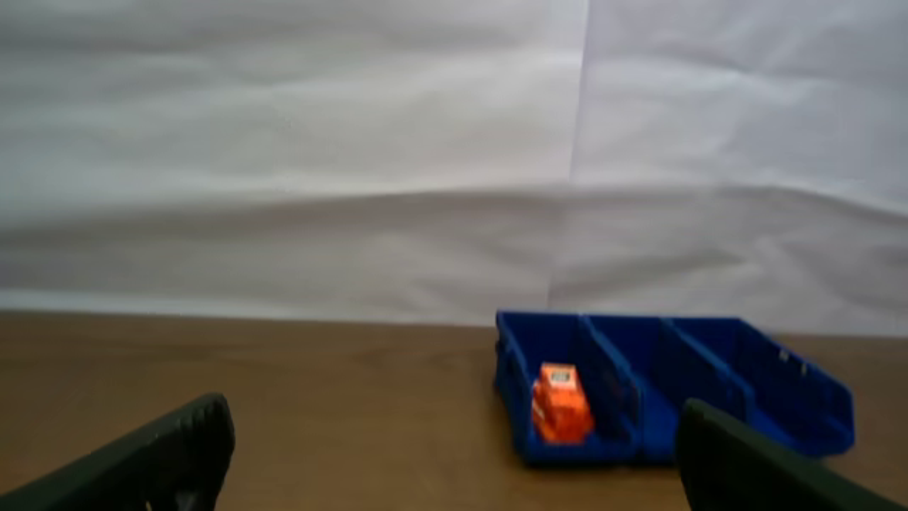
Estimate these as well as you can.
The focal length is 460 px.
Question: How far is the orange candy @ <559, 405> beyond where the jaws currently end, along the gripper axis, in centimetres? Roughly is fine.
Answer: 25

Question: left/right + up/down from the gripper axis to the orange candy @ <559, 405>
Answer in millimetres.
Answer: right: 90 / down: 235

